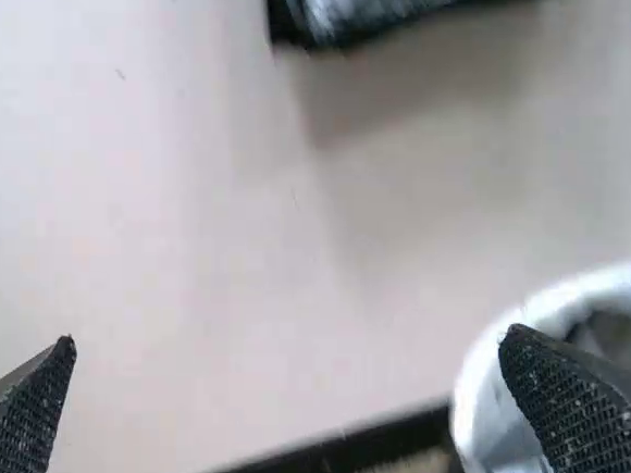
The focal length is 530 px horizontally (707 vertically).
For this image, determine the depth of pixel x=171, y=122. 52.5 cm from the camera.
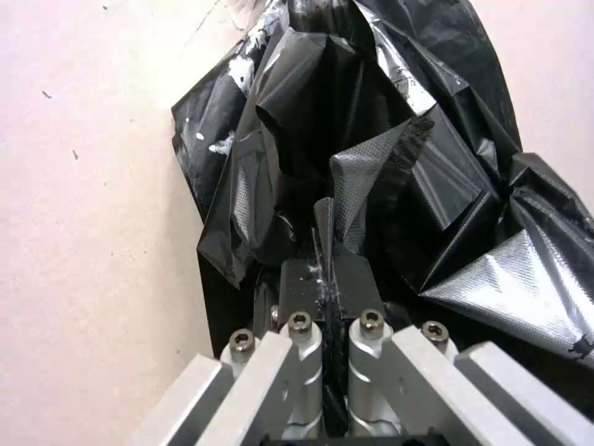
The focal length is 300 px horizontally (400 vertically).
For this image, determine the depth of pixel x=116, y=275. 29.6 cm from the camera.
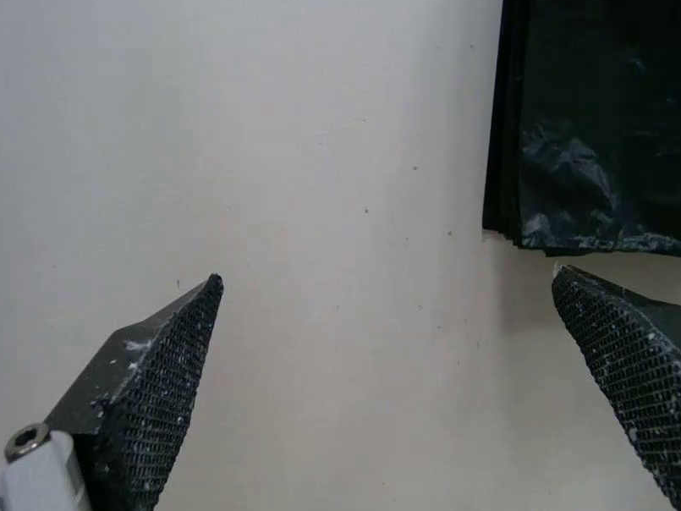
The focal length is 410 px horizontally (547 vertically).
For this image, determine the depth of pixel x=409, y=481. 57.7 cm from the camera.
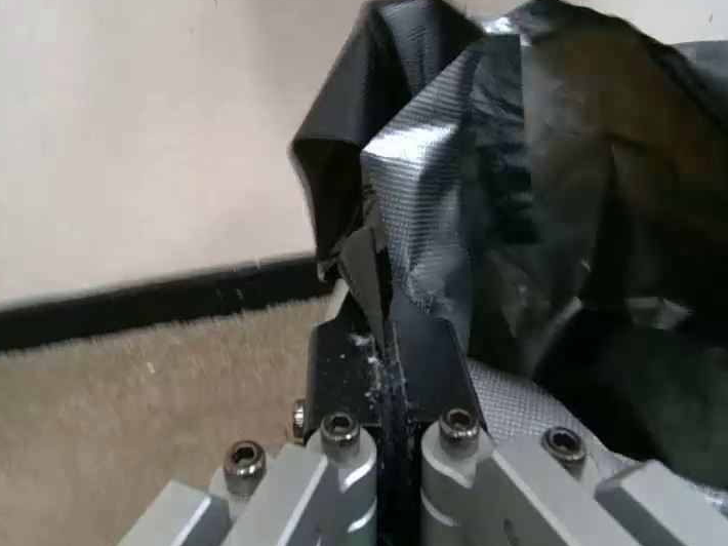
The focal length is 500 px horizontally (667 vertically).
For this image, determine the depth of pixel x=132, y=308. 58.0 cm from the camera.
